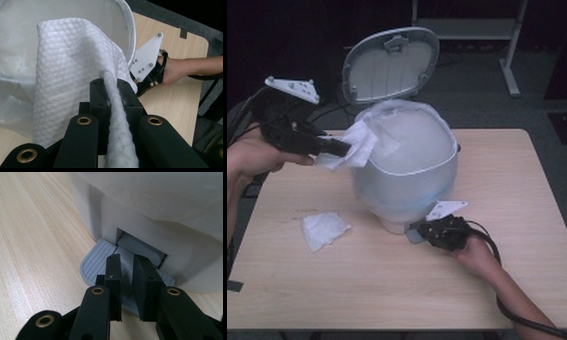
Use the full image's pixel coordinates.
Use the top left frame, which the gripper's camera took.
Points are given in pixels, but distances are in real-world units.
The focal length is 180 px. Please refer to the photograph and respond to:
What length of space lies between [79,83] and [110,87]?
0.177 ft

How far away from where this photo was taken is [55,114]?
135mm

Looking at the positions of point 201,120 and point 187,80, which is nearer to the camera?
point 187,80

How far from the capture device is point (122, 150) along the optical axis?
0.067 m

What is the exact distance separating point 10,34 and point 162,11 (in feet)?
5.445

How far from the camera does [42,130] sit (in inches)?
5.32

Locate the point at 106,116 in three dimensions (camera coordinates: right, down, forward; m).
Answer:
(-0.002, 0.015, 0.081)

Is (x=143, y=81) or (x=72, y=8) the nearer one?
(x=72, y=8)

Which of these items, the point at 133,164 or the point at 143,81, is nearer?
the point at 133,164

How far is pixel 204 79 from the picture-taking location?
44.6 centimetres

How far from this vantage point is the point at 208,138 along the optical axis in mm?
537

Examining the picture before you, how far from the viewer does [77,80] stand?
144 mm

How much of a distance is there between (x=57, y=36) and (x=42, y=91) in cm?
4.9

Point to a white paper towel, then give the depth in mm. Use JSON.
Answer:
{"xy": [77, 70], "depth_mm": 146}

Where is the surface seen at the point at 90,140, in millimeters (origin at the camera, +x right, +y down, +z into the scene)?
(-7, 19, 60)

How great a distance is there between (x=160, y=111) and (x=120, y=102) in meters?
0.387

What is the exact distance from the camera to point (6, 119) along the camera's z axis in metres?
0.223

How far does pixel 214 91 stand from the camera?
4.267ft
